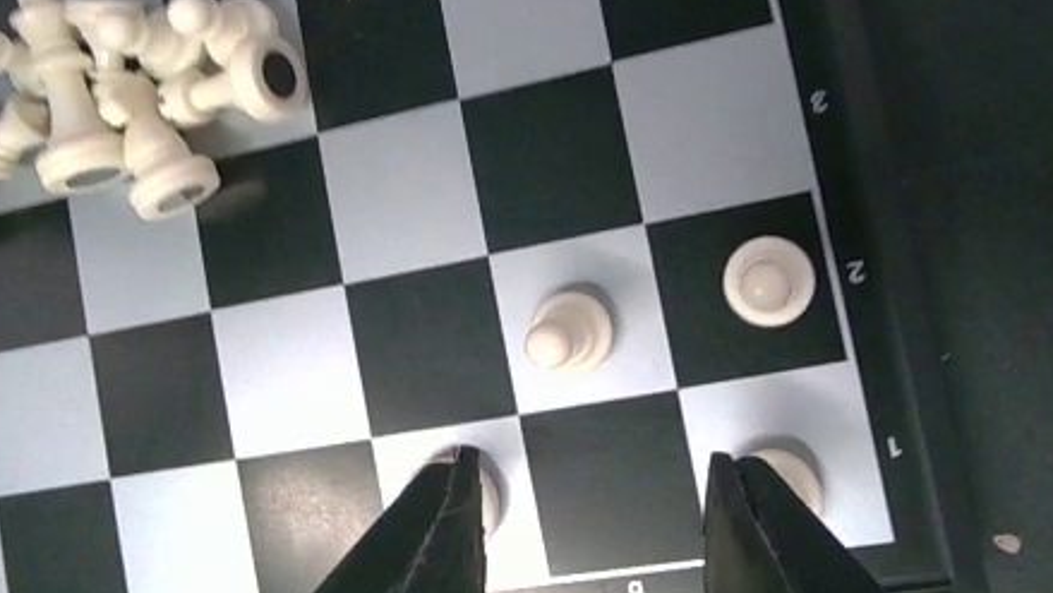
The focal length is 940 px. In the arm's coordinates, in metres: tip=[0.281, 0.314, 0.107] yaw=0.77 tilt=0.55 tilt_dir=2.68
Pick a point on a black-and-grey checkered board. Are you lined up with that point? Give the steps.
Black-and-grey checkered board: pixel (99, 426)
Going straight down, the gripper lands at: (681, 389)
Gap right in the image ≈ -0.127 m
Gap up in the image ≈ -0.012 m
Image right, in the arm's axes = (cos(yaw), sin(yaw)) = (cos(0.77), sin(0.77)) = (0.718, 0.696)
Image up, in the arm's axes = (-sin(yaw), cos(yaw)) = (-0.696, 0.718)
Move = gap right · image right + gap up · image up = -0.127 · (0.718, 0.696) + (-0.012) · (-0.696, 0.718) = (-0.083, -0.097) m
Goal = tip + move = (0.281, 0.314) + (-0.083, -0.097) = (0.198, 0.217) m
Length of the move = √((-0.083)² + (-0.097)²) = 0.128 m
Lined up (within 0.02 m)? 0.128 ≥ 0.02, so no
